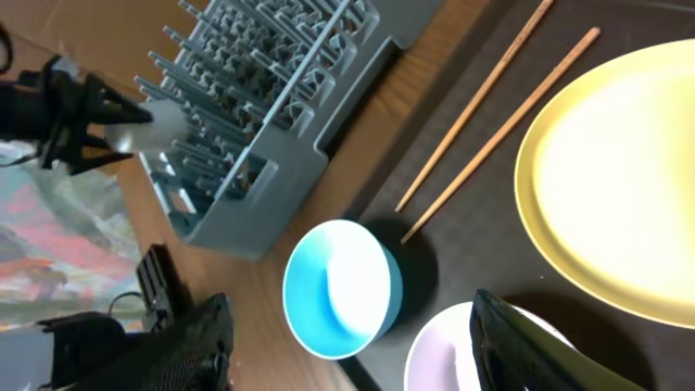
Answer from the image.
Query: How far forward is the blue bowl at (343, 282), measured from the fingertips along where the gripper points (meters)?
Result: 0.216
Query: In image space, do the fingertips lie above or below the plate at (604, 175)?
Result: below
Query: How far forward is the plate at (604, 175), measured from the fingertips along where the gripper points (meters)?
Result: 0.166
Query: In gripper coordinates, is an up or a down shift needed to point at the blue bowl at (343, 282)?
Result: down
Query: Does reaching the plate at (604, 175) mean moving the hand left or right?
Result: right
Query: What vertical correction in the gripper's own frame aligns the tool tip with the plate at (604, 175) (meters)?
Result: 0.022 down
